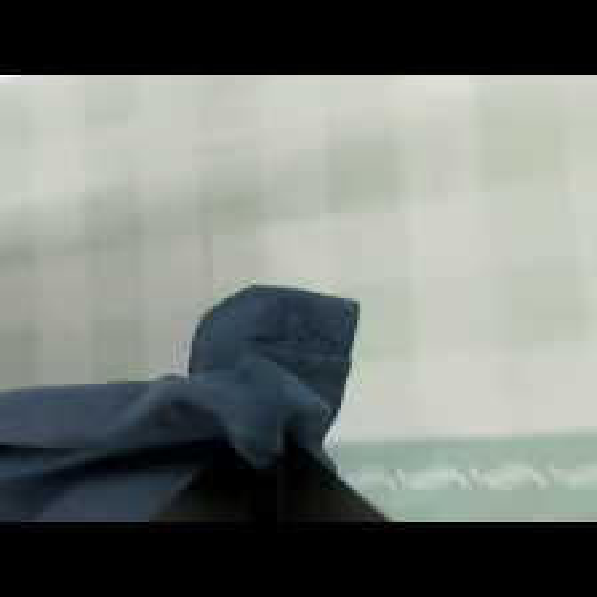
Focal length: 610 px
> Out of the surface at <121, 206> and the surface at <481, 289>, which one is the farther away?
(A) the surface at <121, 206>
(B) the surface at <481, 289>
(A) the surface at <121, 206>
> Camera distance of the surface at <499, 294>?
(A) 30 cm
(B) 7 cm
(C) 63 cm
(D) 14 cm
(A) 30 cm
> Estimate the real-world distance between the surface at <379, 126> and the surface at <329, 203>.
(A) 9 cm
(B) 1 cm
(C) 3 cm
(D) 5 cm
(D) 5 cm
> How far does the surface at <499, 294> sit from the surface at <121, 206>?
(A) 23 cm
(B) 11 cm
(A) 23 cm
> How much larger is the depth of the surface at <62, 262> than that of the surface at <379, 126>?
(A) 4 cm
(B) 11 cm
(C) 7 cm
(C) 7 cm
